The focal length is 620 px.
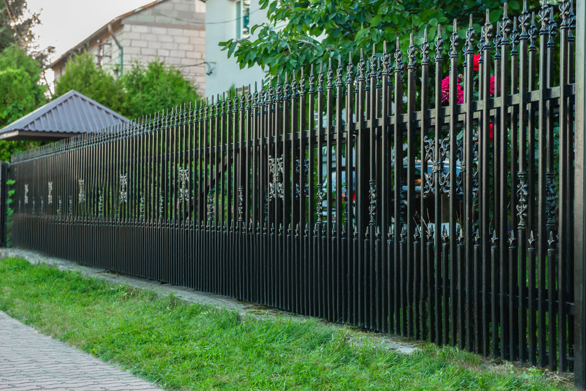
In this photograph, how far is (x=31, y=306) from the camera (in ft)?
24.5

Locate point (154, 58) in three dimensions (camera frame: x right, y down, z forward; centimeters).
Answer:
(-559, -553, 2502)

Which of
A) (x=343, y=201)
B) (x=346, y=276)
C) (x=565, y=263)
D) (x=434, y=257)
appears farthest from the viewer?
(x=343, y=201)

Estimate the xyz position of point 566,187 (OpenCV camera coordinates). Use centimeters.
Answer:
(167, -5, 381)

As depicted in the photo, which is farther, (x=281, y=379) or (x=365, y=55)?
(x=365, y=55)

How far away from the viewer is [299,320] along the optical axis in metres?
5.66

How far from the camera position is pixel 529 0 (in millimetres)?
7923

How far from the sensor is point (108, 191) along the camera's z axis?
977 centimetres

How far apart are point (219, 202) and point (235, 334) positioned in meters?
2.18

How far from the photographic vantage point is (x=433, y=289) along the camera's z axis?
4646mm

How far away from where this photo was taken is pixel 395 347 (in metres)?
4.69

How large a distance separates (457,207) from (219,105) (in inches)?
126

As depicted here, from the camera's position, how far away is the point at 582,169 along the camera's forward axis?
12.0ft

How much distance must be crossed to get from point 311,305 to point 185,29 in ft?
71.9

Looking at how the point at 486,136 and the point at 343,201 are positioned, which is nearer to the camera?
the point at 486,136

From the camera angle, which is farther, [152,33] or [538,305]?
[152,33]

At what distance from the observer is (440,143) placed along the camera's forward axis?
4.60 meters

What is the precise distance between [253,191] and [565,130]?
348 cm

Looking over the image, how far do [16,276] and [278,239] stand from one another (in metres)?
5.79

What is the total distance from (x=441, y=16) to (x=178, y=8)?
2106 cm

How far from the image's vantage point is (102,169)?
9.95 m

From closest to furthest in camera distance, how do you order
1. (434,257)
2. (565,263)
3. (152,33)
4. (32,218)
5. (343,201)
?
(565,263) < (434,257) < (343,201) < (32,218) < (152,33)

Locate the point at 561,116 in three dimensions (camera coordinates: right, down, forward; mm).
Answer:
(1653, -489, 3830)
